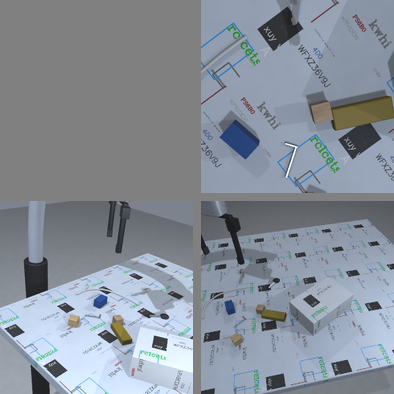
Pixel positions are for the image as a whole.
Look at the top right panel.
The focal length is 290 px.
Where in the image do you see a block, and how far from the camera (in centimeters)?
[240,139], 33.8 centimeters

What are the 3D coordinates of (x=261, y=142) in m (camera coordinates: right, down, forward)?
(-0.047, 0.058, 0.365)

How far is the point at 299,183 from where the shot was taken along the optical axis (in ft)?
1.226

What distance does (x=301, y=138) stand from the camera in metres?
0.368

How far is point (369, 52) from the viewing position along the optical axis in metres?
0.364

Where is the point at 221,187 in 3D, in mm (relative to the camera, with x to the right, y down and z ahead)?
(-99, 119, 367)

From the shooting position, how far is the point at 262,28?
35.2cm

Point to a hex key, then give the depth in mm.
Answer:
(291, 158), 366 mm

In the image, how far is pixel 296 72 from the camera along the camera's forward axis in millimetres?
360

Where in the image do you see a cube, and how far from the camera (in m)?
(321, 111), 0.344 m

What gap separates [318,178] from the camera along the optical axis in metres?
0.375

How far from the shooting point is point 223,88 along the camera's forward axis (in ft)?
1.165

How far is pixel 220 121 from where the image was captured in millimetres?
359
